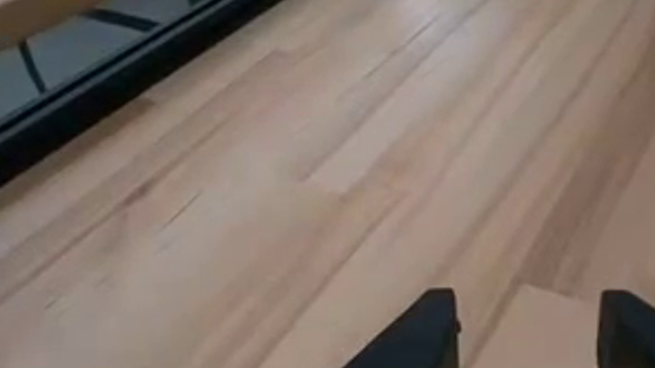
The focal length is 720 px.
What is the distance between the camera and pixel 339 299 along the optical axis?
29.5cm

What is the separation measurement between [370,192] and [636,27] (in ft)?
0.742

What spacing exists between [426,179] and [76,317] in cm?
16.0

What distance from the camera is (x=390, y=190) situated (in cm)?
34.5

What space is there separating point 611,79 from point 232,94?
0.219m

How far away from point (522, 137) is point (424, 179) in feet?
0.198

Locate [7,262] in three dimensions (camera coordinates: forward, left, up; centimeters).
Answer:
(34.5, 13.5, -3.4)

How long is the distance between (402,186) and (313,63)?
137mm

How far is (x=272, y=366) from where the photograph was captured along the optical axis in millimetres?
274

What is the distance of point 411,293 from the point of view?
11.48 inches

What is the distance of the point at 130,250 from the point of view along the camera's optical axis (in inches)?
13.36

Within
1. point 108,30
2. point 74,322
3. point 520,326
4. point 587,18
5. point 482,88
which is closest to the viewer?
point 520,326

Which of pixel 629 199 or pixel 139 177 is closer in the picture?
pixel 629 199

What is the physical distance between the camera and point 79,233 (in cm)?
35.5

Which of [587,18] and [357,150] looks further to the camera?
[587,18]

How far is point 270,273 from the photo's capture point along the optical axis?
0.313m

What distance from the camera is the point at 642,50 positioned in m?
0.416

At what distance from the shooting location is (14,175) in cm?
39.7

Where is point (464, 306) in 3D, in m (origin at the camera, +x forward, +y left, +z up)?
(0.281, -0.054, -0.049)

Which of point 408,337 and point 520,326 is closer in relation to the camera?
point 408,337

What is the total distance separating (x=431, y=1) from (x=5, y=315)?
1.071 feet

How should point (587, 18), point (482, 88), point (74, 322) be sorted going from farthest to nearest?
1. point (587, 18)
2. point (482, 88)
3. point (74, 322)

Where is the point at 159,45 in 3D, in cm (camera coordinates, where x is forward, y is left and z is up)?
(45.8, 9.6, 8.2)
